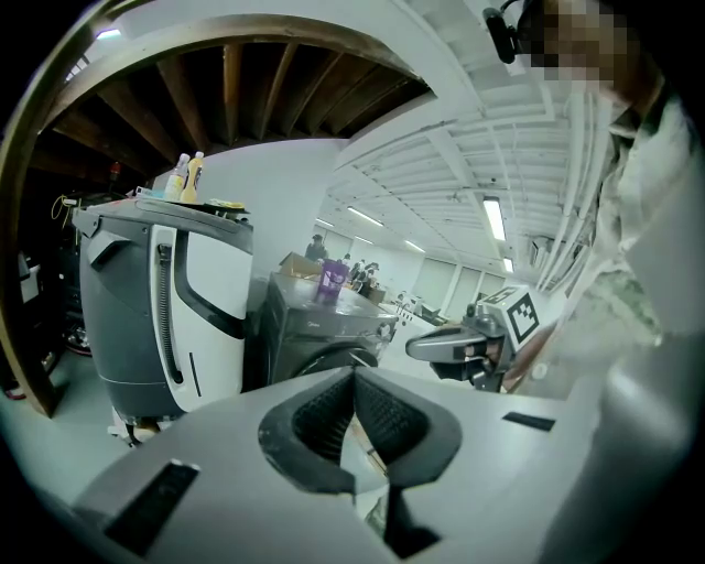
Q: depth of point <448, 228>
Round it.
A: 3.5 meters
Q: So how far away from us is point <481, 216> in this picture? Round it.
A: 2.1 meters
Q: Out of point <434, 217> and point <326, 223>, which one is the farther away?
A: Point <326, 223>
